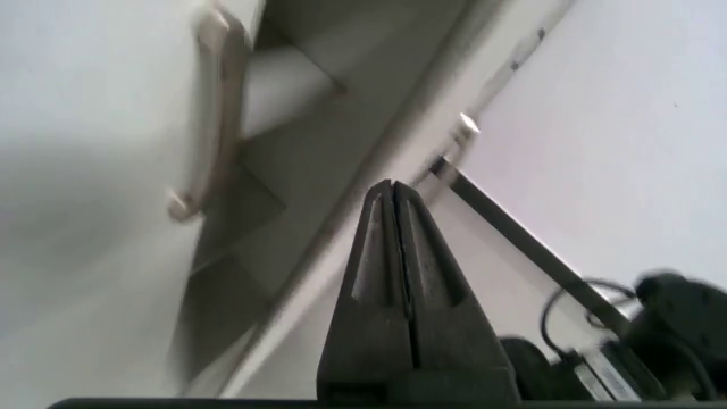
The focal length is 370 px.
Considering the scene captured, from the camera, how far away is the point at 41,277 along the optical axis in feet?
0.509

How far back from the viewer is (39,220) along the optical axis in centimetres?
13.8

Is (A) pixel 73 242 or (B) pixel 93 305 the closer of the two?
(A) pixel 73 242

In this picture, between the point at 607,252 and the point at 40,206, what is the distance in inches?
58.52

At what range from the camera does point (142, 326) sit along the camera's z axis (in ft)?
0.833

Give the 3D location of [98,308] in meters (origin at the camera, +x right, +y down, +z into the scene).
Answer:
(-0.143, 0.054, 0.201)

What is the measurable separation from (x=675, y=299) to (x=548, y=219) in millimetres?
1122

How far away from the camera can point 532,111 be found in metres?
1.268

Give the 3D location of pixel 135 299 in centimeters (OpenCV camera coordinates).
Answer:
(-13.8, 5.5, 22.6)

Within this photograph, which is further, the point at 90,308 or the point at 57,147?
the point at 90,308

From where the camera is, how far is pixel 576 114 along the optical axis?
1205 millimetres

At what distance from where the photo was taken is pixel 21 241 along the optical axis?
137 millimetres

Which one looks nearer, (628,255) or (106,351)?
(106,351)

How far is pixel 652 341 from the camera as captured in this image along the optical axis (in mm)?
208

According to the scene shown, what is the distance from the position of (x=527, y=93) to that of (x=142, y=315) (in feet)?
4.330

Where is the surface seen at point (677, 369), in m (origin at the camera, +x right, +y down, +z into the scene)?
(0.173, 0.087, 0.199)

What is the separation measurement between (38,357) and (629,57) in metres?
1.400

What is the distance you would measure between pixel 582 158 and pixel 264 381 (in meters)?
1.202

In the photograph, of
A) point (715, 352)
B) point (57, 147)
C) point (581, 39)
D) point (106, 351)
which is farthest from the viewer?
point (581, 39)

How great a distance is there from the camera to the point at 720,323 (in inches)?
7.65

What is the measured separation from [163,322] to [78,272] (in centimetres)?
12.0

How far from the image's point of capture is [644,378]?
0.687 ft

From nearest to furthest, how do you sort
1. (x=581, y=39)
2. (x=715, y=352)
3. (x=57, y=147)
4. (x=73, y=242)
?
1. (x=57, y=147)
2. (x=73, y=242)
3. (x=715, y=352)
4. (x=581, y=39)
